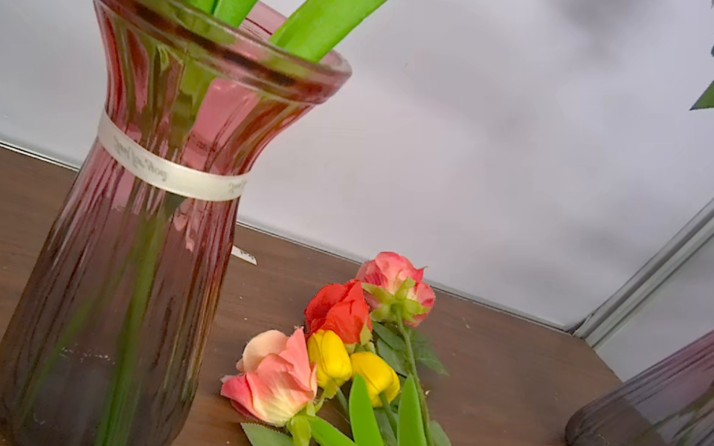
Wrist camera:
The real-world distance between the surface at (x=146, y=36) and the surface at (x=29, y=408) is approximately 16.3 cm.
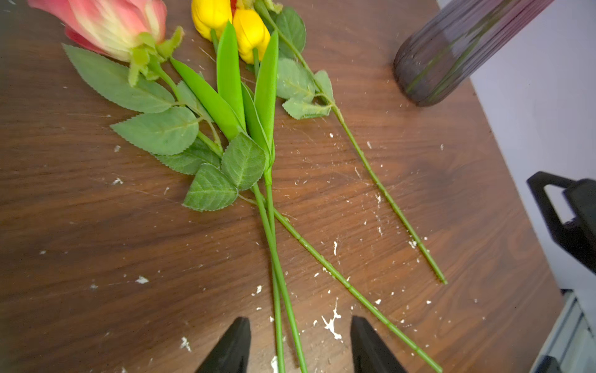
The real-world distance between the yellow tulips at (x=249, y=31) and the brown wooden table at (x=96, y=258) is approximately 21.1 cm.
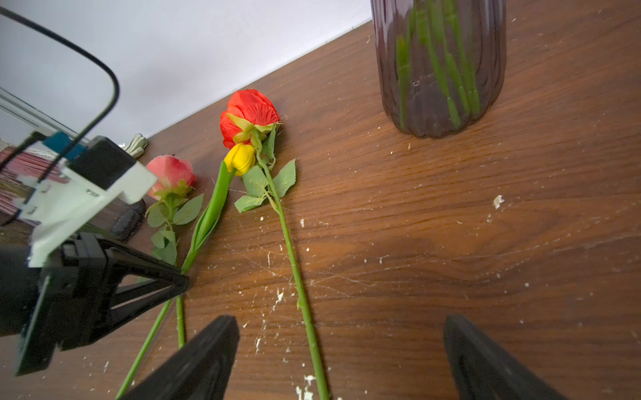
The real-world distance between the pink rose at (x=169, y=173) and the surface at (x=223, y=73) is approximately 27.9 cm.
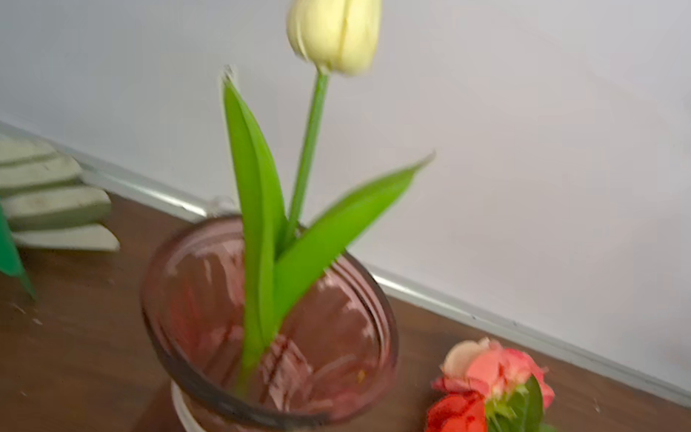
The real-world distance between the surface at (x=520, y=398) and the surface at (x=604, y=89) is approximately 28.3 cm.
